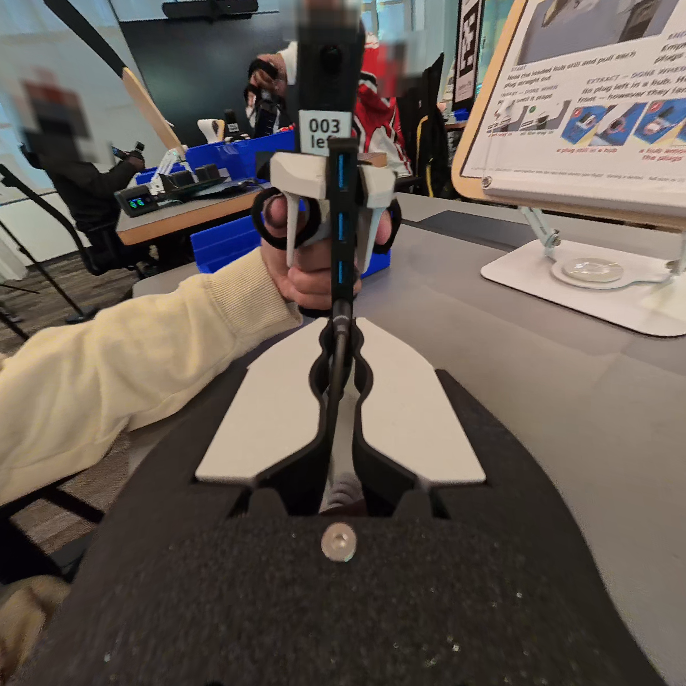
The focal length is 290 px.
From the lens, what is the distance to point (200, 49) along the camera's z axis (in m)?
2.858

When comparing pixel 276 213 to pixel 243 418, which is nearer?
pixel 243 418

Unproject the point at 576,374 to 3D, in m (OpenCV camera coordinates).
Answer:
(0.217, 0.029, 0.268)

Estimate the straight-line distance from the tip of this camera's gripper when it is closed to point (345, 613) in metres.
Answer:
0.113

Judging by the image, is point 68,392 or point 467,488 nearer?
point 467,488

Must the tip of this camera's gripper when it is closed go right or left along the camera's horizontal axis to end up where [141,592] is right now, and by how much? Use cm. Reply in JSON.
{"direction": "left", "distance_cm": 3.0}

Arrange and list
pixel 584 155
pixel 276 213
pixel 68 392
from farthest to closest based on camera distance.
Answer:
1. pixel 584 155
2. pixel 68 392
3. pixel 276 213

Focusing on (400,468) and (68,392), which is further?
(68,392)

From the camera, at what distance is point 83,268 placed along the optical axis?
137.51 inches

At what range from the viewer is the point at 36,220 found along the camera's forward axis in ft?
12.014

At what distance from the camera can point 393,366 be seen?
9.6 cm

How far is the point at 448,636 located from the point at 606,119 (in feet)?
1.292

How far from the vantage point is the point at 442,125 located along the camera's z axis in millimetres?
1328

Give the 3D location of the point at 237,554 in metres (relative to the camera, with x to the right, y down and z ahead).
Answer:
(-0.018, 0.035, 0.048)

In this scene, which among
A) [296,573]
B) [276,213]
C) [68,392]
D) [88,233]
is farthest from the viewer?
[88,233]

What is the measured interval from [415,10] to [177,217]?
6570 mm

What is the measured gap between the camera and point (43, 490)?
0.320 meters

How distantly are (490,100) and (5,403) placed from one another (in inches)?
22.32

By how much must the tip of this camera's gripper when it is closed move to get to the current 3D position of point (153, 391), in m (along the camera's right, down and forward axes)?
(-0.183, 0.056, 0.134)

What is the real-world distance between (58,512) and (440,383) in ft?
5.154

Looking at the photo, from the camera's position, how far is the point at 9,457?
24.4 cm

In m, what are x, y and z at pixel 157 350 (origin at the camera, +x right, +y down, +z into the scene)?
(-0.174, 0.007, 0.270)

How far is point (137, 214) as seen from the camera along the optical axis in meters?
0.751

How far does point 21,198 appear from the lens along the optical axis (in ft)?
11.609

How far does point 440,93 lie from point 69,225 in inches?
139.97

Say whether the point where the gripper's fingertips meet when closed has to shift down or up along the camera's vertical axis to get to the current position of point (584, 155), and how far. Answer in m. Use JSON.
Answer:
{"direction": "up", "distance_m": 0.166}

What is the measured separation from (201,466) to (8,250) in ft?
18.126
